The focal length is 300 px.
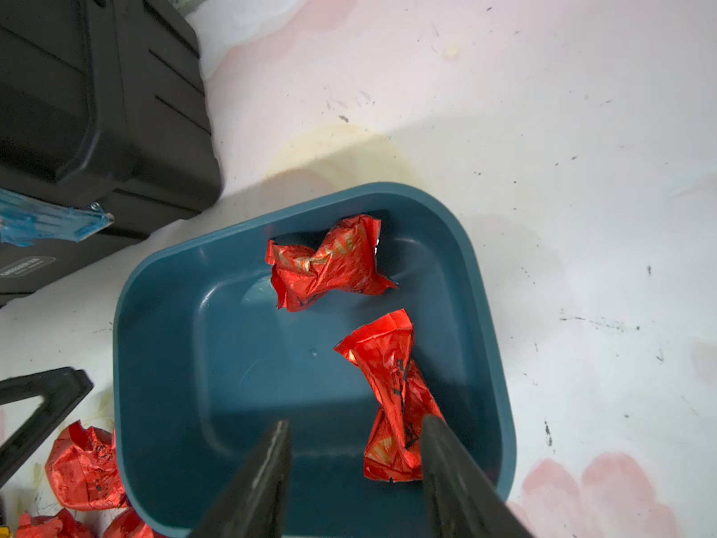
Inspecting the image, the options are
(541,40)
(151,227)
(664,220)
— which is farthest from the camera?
(151,227)

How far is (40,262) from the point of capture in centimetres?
27.2

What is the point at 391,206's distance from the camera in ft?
0.58

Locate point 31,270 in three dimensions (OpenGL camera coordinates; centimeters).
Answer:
(-31.5, -0.1, -28.3)

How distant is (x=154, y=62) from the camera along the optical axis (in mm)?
227

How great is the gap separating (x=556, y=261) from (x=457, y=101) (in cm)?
12.2

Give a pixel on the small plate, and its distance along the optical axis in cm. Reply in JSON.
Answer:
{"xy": [21, 267], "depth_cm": 27.1}

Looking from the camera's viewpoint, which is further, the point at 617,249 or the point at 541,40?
the point at 541,40

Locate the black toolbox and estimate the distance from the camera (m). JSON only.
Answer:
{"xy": [66, 117], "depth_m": 0.155}

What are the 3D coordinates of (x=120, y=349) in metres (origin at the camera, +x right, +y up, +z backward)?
(-0.169, -0.053, -0.211)

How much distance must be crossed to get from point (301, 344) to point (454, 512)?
176mm

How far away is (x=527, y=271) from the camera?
0.19m

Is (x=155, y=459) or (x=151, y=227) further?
(x=151, y=227)

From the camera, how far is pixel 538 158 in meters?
0.20

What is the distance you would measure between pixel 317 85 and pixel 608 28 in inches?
8.01

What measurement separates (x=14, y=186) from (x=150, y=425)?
163 mm

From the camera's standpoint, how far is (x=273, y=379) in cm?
23.8

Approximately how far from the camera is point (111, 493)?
0.26 m

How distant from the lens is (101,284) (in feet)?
1.04

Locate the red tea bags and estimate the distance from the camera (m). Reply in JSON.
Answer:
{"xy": [331, 263], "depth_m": 0.176}
